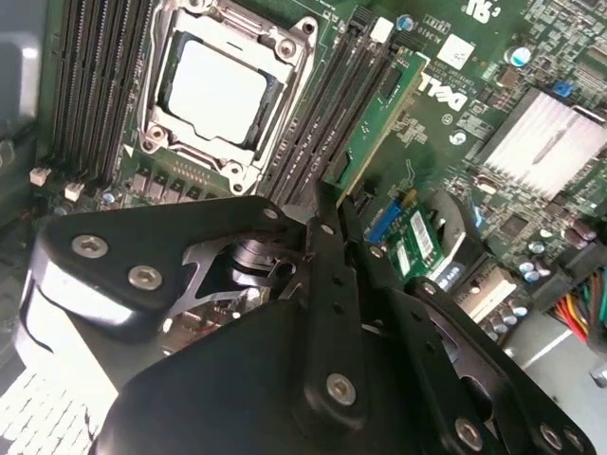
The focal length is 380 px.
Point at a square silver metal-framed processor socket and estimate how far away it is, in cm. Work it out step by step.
Pixel: (223, 90)
Edge pixels: (143, 79), (291, 109)
Span in the image = √((291 - 143)² + (109 - 79)²) = 151 px
Real span ≈ 7.7 cm
Distance from the camera = focal length × real span / span in the image = 380 × 7.7 / 151 = 19.4 cm
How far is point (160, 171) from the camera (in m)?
0.22
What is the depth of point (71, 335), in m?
0.07
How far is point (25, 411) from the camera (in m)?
0.19
